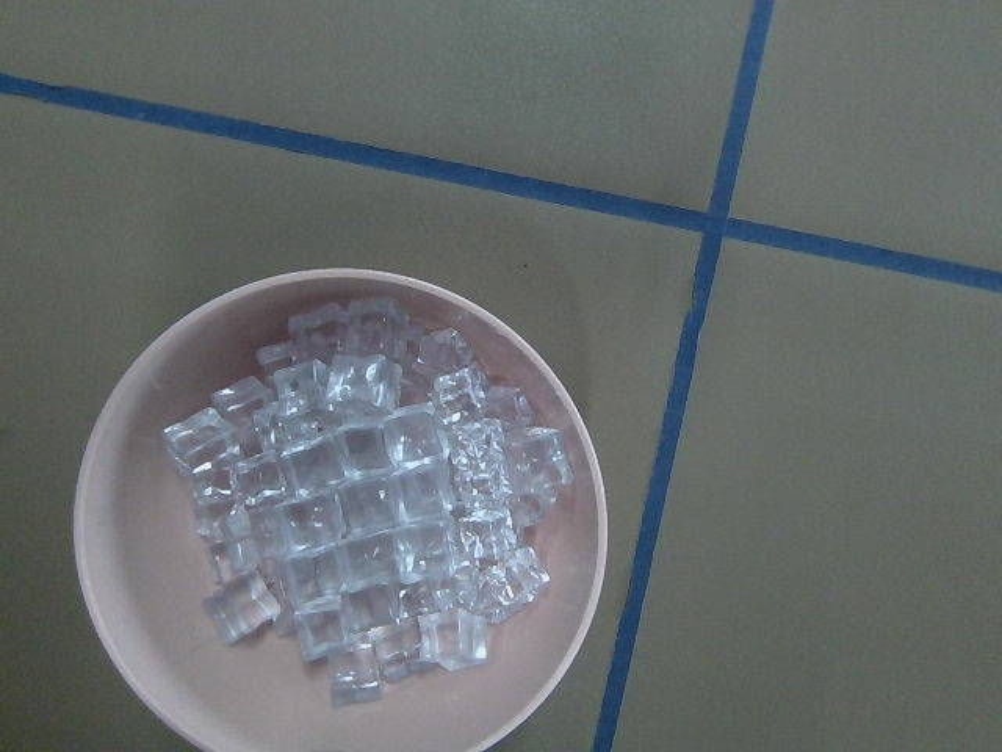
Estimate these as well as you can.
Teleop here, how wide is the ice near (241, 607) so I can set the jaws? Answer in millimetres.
28
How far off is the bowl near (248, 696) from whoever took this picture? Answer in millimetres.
316
